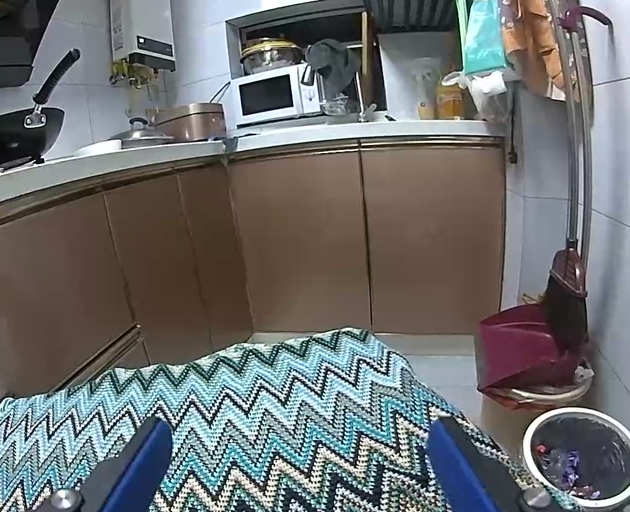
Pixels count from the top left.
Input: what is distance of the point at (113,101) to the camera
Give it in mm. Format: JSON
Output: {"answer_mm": 1399}
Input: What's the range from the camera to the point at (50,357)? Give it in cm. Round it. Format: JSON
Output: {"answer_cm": 53}
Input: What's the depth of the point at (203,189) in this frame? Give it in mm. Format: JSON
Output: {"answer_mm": 1106}
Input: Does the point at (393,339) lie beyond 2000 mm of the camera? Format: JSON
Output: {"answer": false}
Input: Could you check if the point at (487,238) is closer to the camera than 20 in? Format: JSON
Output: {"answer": false}
